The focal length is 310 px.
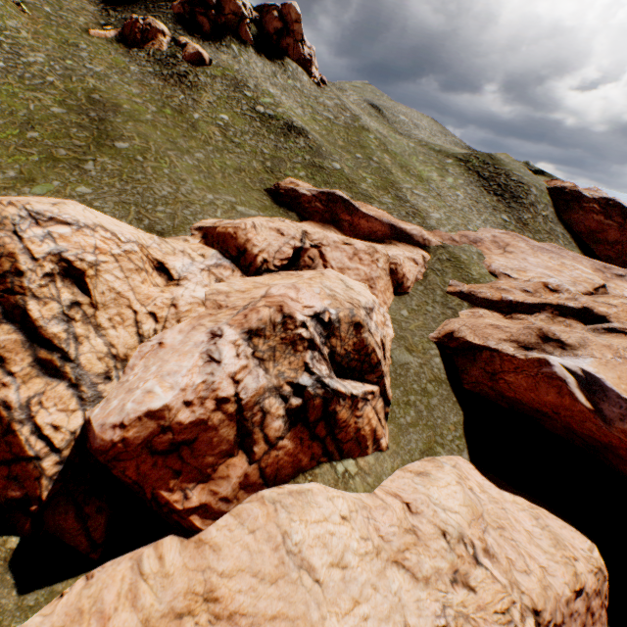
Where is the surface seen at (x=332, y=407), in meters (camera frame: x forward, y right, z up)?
(15.01, 0.91, -4.48)

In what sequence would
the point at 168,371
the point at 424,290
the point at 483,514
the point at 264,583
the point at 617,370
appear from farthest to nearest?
the point at 424,290, the point at 617,370, the point at 483,514, the point at 168,371, the point at 264,583

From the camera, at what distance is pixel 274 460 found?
13.8m

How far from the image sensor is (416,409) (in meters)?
21.1

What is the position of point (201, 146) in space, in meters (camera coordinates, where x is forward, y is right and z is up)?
(32.84, -11.75, 17.50)

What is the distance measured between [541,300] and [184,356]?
98.7ft

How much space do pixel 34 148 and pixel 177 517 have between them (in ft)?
95.8

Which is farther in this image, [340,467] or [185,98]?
[185,98]

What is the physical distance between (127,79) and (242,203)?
73.5ft

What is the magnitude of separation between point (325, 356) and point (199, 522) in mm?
8828

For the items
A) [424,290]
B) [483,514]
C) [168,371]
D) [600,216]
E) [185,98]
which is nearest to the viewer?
[168,371]

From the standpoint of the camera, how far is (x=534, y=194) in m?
51.0

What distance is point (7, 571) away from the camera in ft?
35.7

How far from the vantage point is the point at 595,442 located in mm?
20734

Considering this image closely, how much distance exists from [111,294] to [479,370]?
947 inches

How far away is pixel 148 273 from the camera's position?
17.6 metres

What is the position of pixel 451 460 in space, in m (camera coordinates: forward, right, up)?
(18.78, 8.25, -8.83)

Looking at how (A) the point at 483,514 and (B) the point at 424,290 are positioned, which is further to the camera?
(B) the point at 424,290

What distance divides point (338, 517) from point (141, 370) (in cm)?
1124

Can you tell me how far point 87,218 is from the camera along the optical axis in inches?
621

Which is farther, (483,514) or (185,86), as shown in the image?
(185,86)

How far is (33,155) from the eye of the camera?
78.7 ft

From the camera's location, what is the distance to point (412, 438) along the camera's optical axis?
19609mm
